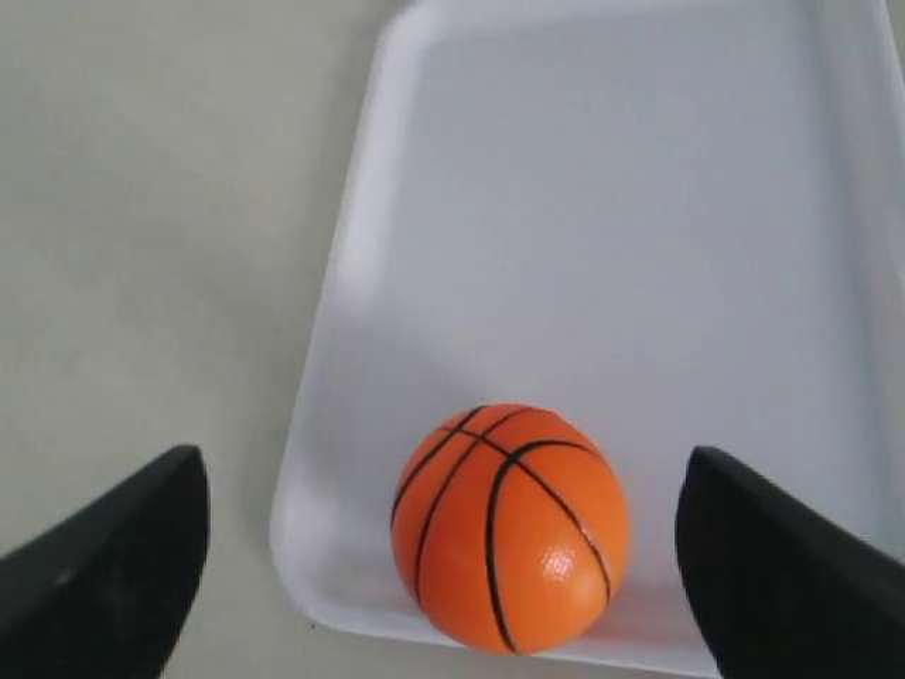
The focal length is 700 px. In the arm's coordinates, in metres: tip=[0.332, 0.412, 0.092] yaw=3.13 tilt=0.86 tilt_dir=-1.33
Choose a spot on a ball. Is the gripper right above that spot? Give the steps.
Ball: pixel (509, 528)
Spot straight below the gripper: (485, 527)
Error right in the picture: about 0.005 m
Error up in the picture: about 0.000 m
Picture right, in the arm's axes = (cos(yaw), sin(yaw)) = (cos(3.13), sin(3.13)) = (-1.000, 0.012)
Picture up, in the arm's axes = (-sin(yaw), cos(yaw)) = (-0.012, -1.000)
Move = error right * picture right + error up * picture up = 0.005 * (-1.000, 0.012) + 0.000 * (-0.012, -1.000) = (-0.005, 0.000) m
Goal = tip + move = (0.332, 0.412) + (-0.005, 0.000) = (0.327, 0.412) m
Distance to move = sqrt((-0.005)^2 + 0.000^2) = 0.005 m
Lined up (within 0.02 m)? 0.005 < 0.02, so yes
